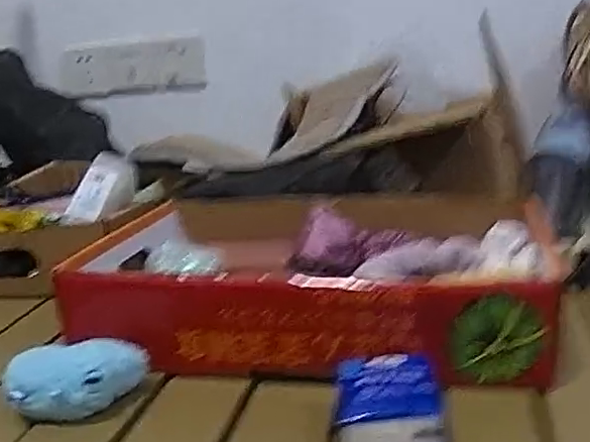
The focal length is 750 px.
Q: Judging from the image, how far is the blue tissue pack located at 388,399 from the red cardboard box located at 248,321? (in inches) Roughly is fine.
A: 4 inches
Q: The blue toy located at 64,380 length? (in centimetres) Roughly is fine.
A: 9 centimetres
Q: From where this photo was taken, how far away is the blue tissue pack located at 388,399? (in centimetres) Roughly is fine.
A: 38 centimetres
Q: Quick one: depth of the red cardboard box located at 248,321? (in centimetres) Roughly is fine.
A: 46 centimetres
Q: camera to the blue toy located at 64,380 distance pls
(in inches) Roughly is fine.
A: 17 inches
